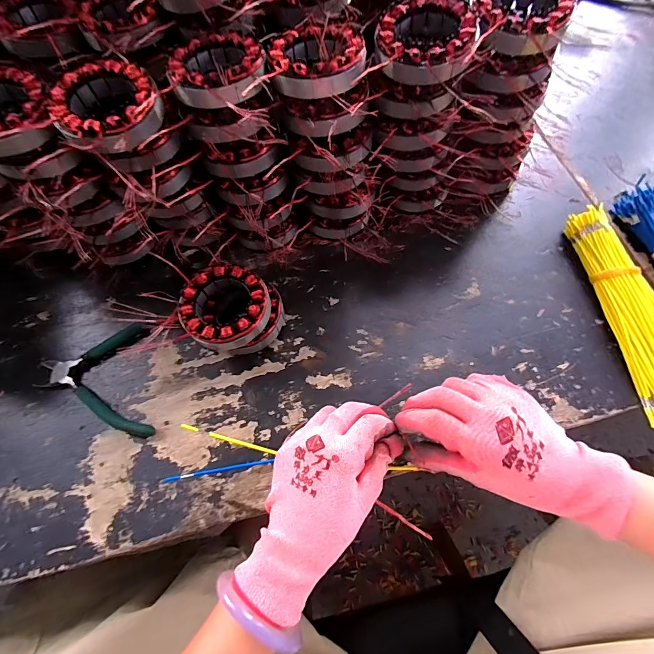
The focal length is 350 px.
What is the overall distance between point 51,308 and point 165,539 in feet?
0.999

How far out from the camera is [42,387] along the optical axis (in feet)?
1.222

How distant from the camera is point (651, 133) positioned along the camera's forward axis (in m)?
0.493

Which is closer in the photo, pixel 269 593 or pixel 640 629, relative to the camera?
pixel 269 593

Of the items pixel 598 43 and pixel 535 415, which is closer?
pixel 535 415

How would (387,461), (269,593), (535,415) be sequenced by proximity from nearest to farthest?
1. (269,593)
2. (535,415)
3. (387,461)

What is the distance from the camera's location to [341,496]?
0.243m

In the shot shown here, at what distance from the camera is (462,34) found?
11.77 inches

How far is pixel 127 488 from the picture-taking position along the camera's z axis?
32.9cm

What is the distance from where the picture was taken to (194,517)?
0.313 meters

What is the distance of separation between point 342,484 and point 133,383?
261mm

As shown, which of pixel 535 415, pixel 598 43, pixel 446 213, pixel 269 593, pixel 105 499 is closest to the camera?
pixel 269 593

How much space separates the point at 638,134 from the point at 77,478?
80.7 cm

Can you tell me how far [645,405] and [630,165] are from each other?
330 millimetres

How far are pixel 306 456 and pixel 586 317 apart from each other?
1.114 feet

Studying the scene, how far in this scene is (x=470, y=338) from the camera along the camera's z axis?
38.1 centimetres

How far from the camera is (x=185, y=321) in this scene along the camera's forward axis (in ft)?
1.128

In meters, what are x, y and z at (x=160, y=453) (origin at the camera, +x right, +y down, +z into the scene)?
(-0.162, 0.122, 0.342)

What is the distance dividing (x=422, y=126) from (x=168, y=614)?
0.537 metres

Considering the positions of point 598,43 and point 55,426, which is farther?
point 598,43

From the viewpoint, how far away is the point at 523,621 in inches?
14.68

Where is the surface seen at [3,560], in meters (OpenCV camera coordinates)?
(-0.283, 0.204, 0.308)

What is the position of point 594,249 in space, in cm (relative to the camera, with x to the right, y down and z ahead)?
(29.9, -8.6, 39.2)
